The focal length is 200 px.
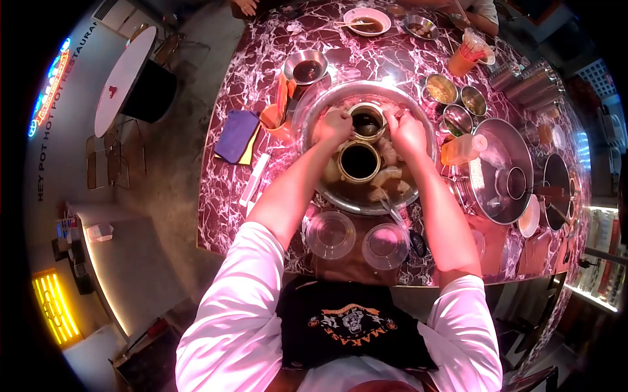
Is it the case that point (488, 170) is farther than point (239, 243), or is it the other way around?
point (488, 170)

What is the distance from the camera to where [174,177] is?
151.9cm

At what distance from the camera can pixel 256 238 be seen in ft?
0.942

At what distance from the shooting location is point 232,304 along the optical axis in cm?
19.3

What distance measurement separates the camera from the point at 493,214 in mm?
573

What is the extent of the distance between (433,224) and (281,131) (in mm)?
514

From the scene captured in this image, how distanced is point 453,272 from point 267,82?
783 mm

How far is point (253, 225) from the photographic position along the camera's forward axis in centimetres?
30.5

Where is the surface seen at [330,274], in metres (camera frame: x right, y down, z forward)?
(0.003, 0.238, 0.604)

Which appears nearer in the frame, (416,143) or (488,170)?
(416,143)

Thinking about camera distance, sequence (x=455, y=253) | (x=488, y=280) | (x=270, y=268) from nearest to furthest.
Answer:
(x=270, y=268), (x=455, y=253), (x=488, y=280)

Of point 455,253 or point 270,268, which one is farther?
point 455,253

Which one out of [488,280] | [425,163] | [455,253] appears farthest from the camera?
[488,280]

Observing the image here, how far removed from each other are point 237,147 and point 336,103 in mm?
368

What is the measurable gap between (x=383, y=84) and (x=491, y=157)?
48.6cm

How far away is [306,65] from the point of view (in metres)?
0.568

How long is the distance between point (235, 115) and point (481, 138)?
2.450 ft

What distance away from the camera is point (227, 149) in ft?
2.004

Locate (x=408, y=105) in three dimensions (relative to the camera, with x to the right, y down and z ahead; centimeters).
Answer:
(26.9, -32.1, 59.5)

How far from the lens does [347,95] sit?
24.98 inches

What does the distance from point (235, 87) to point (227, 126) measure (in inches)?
6.81

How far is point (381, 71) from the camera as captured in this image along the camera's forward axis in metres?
0.585

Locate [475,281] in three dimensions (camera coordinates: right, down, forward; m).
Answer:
(0.246, 0.139, 0.252)
